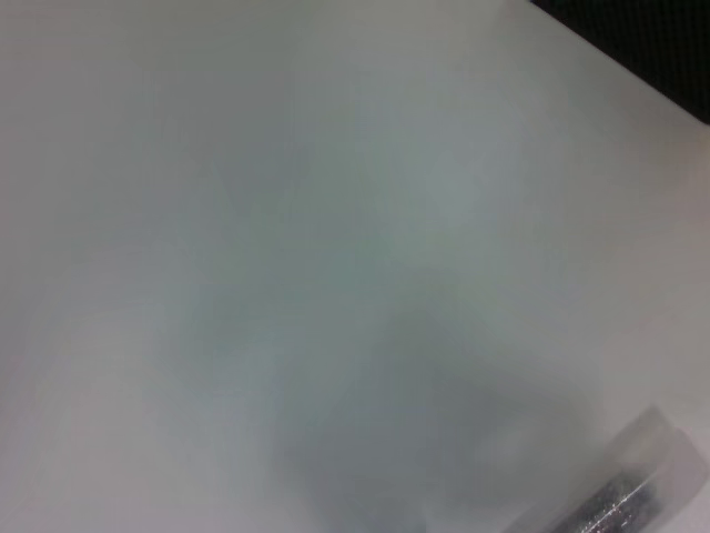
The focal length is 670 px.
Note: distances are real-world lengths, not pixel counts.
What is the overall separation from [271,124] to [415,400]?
9.7 cm

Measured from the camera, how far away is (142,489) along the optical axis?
20.7 centimetres

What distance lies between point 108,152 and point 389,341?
0.359 ft

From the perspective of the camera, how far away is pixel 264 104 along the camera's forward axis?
0.215m

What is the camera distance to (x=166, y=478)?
0.207 meters

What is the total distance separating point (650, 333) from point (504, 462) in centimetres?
5.7

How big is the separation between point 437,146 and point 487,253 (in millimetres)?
37

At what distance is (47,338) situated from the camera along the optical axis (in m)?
0.215

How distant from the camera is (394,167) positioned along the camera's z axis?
210 mm

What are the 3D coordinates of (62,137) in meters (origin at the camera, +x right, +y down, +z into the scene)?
(-0.098, -0.043, 0.221)

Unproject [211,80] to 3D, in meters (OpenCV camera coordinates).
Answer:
(-0.049, -0.060, 0.218)

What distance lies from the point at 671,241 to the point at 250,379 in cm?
13.3

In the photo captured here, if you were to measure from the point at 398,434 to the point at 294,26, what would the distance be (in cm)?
13.3

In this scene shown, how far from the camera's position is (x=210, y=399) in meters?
0.208

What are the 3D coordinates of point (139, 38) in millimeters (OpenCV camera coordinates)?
(-73, -75, 221)

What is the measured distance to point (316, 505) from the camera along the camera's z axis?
20.2 centimetres

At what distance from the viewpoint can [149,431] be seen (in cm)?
20.9

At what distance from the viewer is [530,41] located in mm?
209
